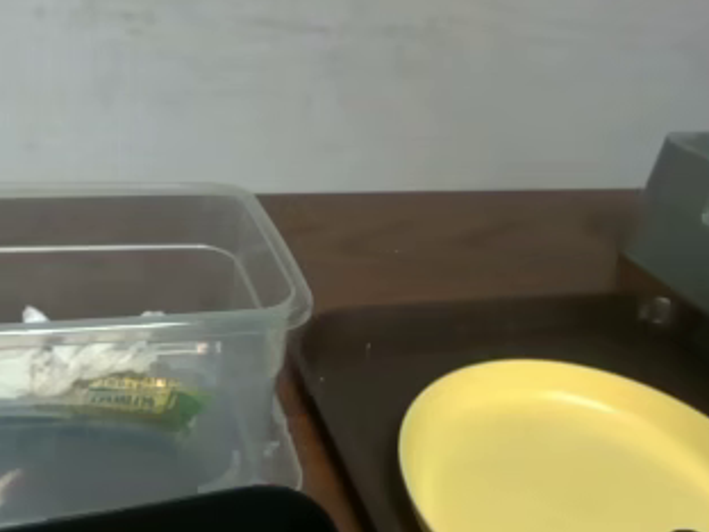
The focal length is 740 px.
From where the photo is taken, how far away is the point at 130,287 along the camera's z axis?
0.38 m

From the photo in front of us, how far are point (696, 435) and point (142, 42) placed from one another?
1.451 ft

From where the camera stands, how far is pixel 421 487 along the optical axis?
33.3 cm

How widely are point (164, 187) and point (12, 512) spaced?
0.17 m

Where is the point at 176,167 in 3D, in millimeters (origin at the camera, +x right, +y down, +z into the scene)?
(-143, -79, 591)

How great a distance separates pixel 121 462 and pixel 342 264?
10.62 inches

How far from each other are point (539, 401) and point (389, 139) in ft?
1.02

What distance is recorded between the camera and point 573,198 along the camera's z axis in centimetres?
73.0

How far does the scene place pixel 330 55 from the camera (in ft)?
1.95

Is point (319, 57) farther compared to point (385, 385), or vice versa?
point (319, 57)

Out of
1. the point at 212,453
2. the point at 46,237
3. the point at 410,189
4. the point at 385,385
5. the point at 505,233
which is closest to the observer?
the point at 212,453

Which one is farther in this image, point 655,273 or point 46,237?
point 655,273

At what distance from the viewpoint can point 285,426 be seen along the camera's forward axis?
35.7 cm

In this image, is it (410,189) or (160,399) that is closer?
(160,399)

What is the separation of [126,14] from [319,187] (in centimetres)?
20.9

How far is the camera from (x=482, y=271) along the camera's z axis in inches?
22.01

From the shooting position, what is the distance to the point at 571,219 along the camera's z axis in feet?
2.23

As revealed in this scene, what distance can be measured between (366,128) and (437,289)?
181mm

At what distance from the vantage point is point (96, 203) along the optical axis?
13.91 inches

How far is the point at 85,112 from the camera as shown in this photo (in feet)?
1.79

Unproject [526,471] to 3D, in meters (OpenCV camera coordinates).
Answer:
(0.083, 0.101, 0.359)

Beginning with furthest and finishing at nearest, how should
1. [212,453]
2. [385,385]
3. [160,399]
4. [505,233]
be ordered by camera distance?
[505,233] > [385,385] > [212,453] > [160,399]

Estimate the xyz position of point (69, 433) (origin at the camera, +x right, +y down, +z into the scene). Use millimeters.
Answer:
(-112, 65, 279)
